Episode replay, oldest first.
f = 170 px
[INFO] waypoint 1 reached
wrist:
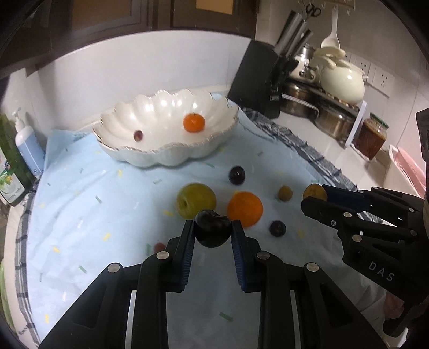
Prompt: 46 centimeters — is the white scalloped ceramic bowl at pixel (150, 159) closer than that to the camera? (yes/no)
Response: Yes.

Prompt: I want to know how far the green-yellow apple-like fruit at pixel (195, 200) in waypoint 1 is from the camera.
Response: 18.4 centimeters.

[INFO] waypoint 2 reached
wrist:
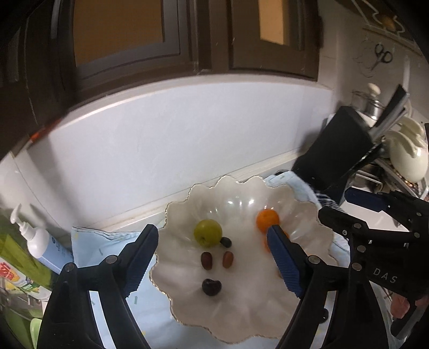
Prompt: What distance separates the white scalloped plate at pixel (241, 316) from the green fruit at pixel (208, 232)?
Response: 14.4 centimeters.

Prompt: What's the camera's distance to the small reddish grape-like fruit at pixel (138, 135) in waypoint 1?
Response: 31.2 centimeters.

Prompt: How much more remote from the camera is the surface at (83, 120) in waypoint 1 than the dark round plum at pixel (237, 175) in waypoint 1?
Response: 6.1 centimeters.

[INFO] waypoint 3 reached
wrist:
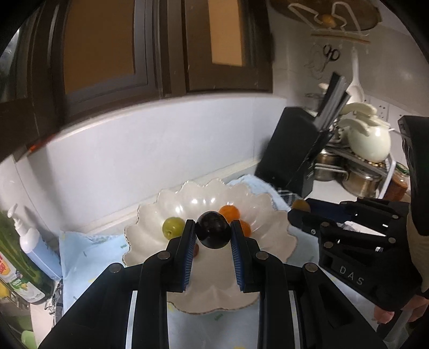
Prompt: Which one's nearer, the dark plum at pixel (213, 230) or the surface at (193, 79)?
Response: The dark plum at pixel (213, 230).

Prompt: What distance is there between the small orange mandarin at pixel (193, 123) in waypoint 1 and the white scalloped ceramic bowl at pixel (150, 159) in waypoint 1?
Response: 15.0 centimeters.

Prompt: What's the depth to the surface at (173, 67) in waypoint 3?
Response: 31.4 centimeters.

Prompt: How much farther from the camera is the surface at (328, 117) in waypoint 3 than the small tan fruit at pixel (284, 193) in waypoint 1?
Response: 3.6 centimeters.

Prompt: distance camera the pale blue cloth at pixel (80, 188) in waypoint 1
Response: 22.5 centimeters.

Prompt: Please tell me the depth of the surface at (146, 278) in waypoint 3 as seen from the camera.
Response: 6.1 centimeters.

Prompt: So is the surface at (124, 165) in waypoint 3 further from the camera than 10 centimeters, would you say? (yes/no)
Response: Yes.

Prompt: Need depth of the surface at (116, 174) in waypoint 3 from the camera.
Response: 28.2 centimeters.

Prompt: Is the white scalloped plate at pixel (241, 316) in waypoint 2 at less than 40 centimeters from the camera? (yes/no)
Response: Yes.

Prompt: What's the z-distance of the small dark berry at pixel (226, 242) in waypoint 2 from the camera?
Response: 27.1 centimeters.

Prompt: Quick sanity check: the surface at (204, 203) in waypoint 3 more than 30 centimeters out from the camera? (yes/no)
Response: Yes.

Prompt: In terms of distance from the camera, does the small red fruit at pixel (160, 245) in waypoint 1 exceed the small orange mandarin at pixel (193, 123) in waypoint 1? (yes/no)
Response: No.

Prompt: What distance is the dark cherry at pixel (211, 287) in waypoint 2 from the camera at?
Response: 20.4 centimeters.

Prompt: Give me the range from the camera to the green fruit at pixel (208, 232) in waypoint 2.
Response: 25.6 centimeters.

